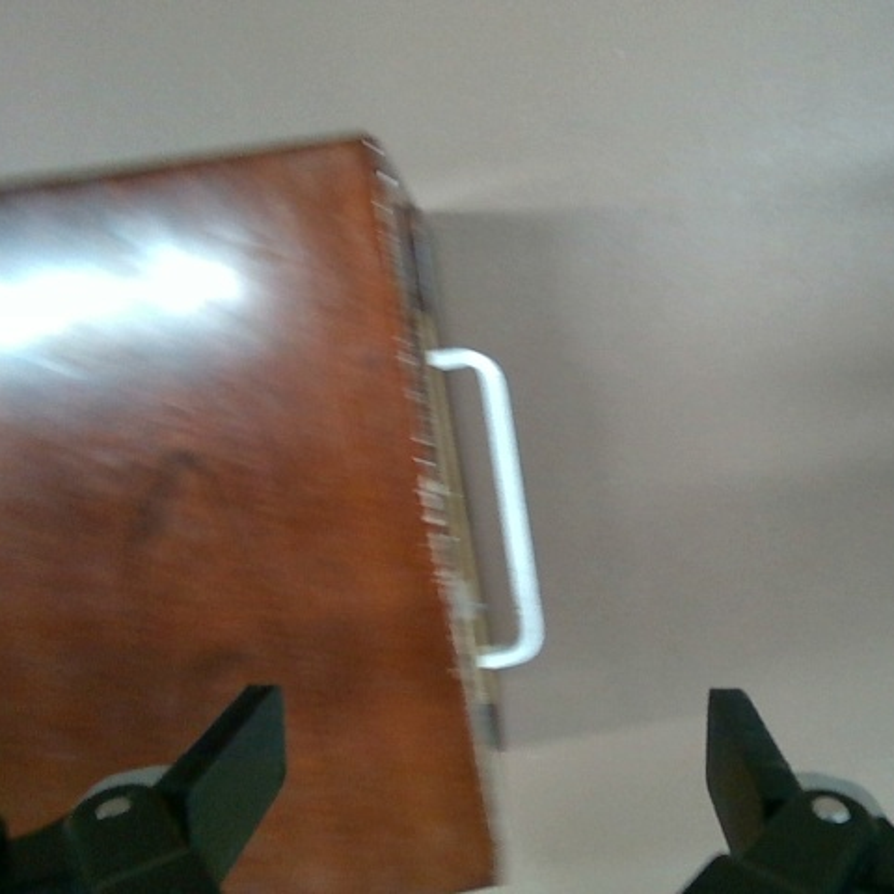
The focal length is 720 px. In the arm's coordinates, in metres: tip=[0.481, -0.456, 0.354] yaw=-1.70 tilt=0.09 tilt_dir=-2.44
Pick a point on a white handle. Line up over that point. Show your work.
White handle: pixel (494, 419)
Where the gripper would land: (493, 468)
Error right in the image ≈ 0.001 m
Error up in the image ≈ 0.035 m
Image right, in the arm's axes = (cos(yaw), sin(yaw)) = (cos(-1.70), sin(-1.70)) = (-0.129, -0.992)
Image up, in the arm's axes = (-sin(yaw), cos(yaw)) = (0.992, -0.129)
Move = error right × image right + error up × image up = 0.001 × (-0.129, -0.992) + 0.035 × (0.992, -0.129) = (0.035, -0.006) m
Target = tip + move = (0.481, -0.456) + (0.035, -0.006) = (0.516, -0.462) m
Length of the move = √(0.035² + (-0.006)²) = 0.036 m
Lined up before the move (within 0.02 m)? 0.036 ≥ 0.02, so no
